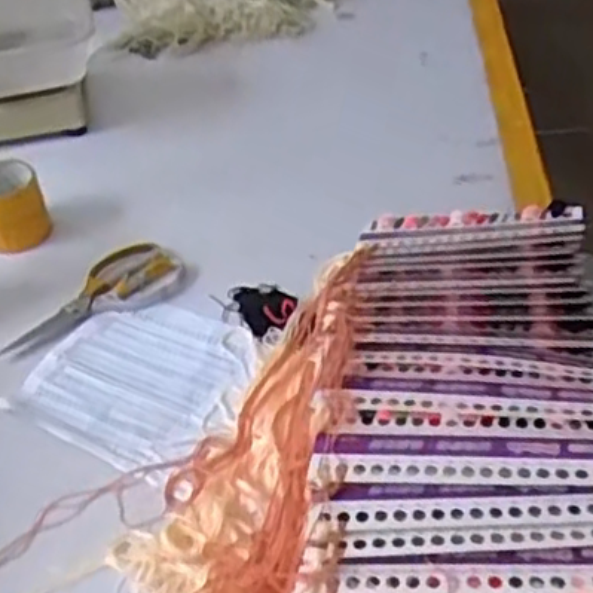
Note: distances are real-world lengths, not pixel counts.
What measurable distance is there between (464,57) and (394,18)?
0.189 metres

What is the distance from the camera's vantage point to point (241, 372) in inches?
35.35

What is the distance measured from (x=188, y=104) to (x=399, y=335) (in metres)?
0.756

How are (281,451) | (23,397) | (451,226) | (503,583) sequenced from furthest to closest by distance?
1. (451,226)
2. (23,397)
3. (281,451)
4. (503,583)

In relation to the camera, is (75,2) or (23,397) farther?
(75,2)

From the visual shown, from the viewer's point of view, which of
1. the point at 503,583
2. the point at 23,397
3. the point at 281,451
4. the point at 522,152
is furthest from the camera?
the point at 522,152

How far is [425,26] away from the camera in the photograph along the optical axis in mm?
1495

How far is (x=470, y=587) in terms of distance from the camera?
1.901ft

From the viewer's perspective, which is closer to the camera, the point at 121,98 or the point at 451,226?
the point at 451,226

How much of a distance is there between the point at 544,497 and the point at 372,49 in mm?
1012

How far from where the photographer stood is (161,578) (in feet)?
2.354

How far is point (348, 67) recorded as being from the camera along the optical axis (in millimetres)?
1462

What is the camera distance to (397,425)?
713 mm

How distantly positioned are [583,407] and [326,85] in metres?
0.891

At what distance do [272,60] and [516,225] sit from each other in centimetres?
61.9

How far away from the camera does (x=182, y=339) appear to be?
3.121 feet

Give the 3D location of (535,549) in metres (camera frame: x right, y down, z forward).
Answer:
(0.161, 0.170, 0.592)

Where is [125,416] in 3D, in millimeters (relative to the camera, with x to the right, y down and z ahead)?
(-166, 117, 867)

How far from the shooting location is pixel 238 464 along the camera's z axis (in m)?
0.790

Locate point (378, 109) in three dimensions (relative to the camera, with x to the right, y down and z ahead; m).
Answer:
(0.128, -0.292, 1.421)

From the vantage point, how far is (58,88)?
127.9 centimetres

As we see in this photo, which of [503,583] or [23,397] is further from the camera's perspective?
[23,397]

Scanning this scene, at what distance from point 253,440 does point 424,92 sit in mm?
782
